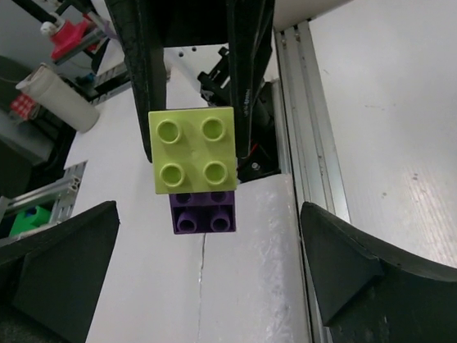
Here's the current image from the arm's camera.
(1) The purple brick at pixel (198,212) won't move. To reach it, does the small green brick at pixel (192,140) go up or down in the image?
Solution: down
(2) In this gripper camera view, is the small green brick at pixel (192,140) narrow enough to fit between fingers that open to 60 mm? Return a boolean.
Solution: true
